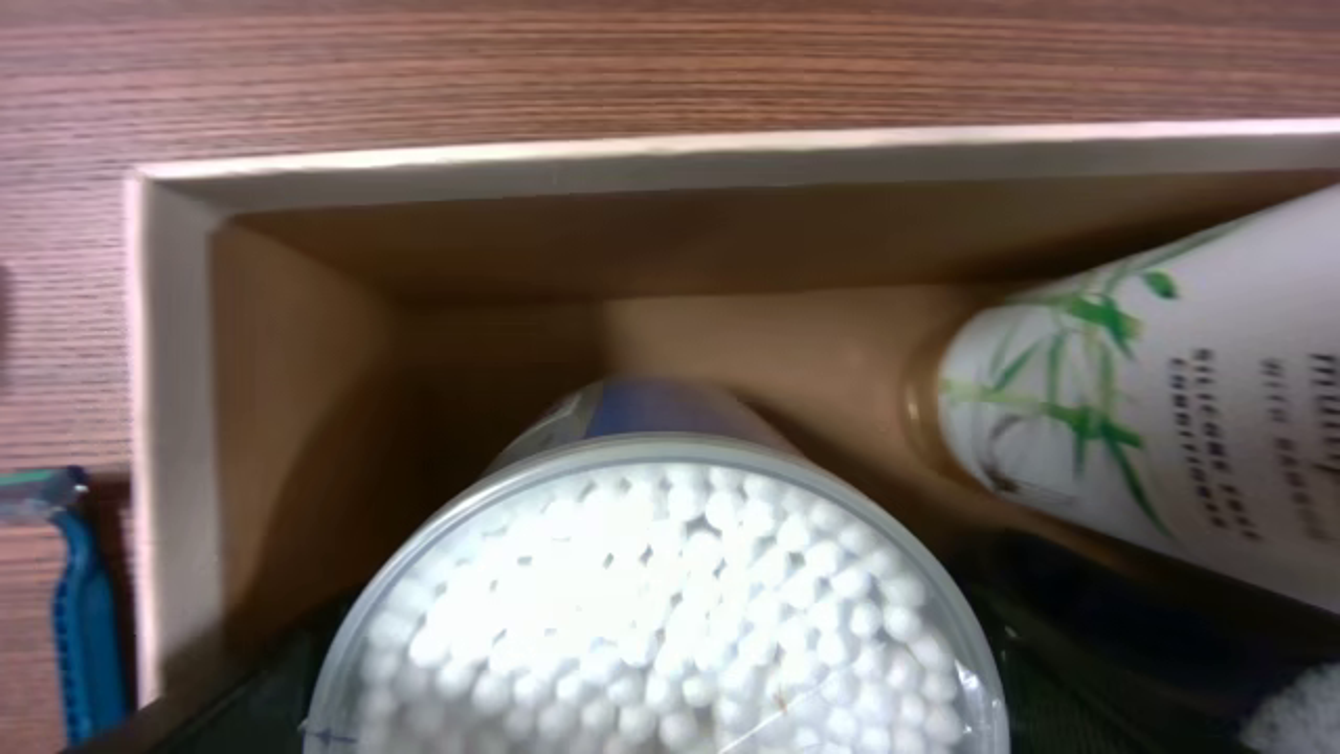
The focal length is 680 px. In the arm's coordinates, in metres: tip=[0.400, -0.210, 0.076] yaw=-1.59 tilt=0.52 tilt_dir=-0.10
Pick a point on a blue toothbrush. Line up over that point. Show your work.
Blue toothbrush: pixel (38, 493)
Where the gripper would land: (666, 619)
Offset right in the picture ≈ -0.137 m
Offset up in the picture ≈ 0.010 m
Picture right, in the arm's axes = (cos(yaw), sin(yaw)) = (cos(-1.59), sin(-1.59)) = (-0.019, -1.000)
Picture up, in the arm's axes = (-sin(yaw), cos(yaw)) = (1.000, -0.019)
Move = offset right × picture right + offset up × picture up = -0.137 × (-0.019, -1.000) + 0.010 × (1.000, -0.019) = (0.013, 0.137) m
Target = tip + move = (0.400, -0.210) + (0.013, 0.137) = (0.413, -0.073) m
Distance to move = √(0.013² + 0.137²) = 0.138 m
Lined up already (within 0.02 m)? 0.138 ≥ 0.02, so no
